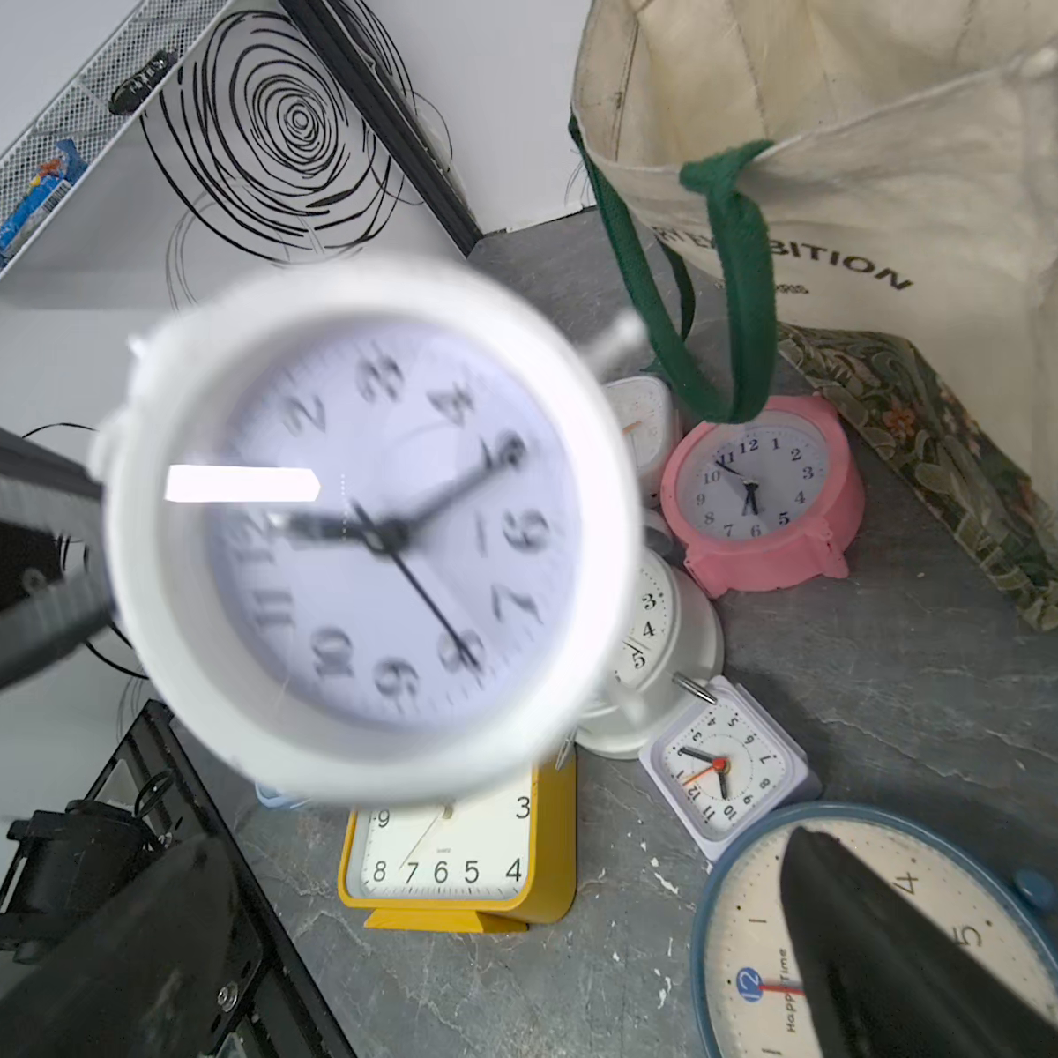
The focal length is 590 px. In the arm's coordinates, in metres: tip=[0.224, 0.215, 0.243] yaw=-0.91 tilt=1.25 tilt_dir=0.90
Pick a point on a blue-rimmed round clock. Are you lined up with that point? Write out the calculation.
Blue-rimmed round clock: at (748, 1001)
Where the gripper would land if lowered straight down: (835, 997)
Error right in the picture ≈ -0.026 m
Error up in the picture ≈ -0.003 m
Picture right, in the arm's axes = (cos(yaw), sin(yaw)) = (cos(-0.91), sin(-0.91)) = (0.614, -0.790)
Picture up, in the arm's axes = (-sin(yaw), cos(yaw)) = (0.790, 0.614)
Move = error right × picture right + error up × picture up = -0.026 × (0.614, -0.790) + (-0.003) × (0.790, 0.614) = (-0.018, 0.019) m
New position = tip + move = (0.224, 0.215) + (-0.018, 0.019) = (0.206, 0.234) m
Length of the move = √((-0.018)² + 0.019²) = 0.026 m
Lined up (within 0.02 m)? 0.026 ≥ 0.02, so no
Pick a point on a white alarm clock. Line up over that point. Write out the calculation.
White alarm clock: at (726, 765)
Where the gripper would land if lowered straight down: (835, 997)
Error right in the picture ≈ -0.016 m
Error up in the picture ≈ 0.081 m
Picture right, in the arm's axes = (cos(yaw), sin(yaw)) = (cos(-0.91), sin(-0.91)) = (0.614, -0.790)
Picture up, in the arm's axes = (-sin(yaw), cos(yaw)) = (0.790, 0.614)
Move = error right × picture right + error up × picture up = -0.016 × (0.614, -0.790) + 0.081 × (0.790, 0.614) = (0.054, 0.062) m
New position = tip + move = (0.224, 0.215) + (0.054, 0.062) = (0.278, 0.277) m
Length of the move = √(0.054² + 0.062²) = 0.082 m
Lined up already (within 0.02 m)? 0.082 ≥ 0.02, so no
